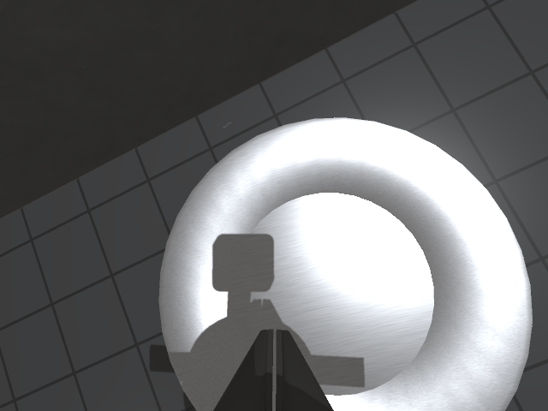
* **gripper-frame vertical shift to the surface at (519, 377):** Down 0.062 m
* **approach-axis distance from the jaw tips to the plate @ (348, 271):** 0.081 m
* **range to the surface at (452, 247) from gripper tips:** 0.130 m
* **gripper lateral delta to the plate @ (348, 271):** Right 0.047 m
* **tool tip to the surface at (384, 328) along axis:** 0.064 m
* **end effector lateral offset to the surface at (519, 377):** Right 0.133 m
* **lateral gap from the fingertips to the surface at (384, 328):** Right 0.067 m
* **the surface at (519, 377) along-axis offset from the jaw tips:** 0.038 m
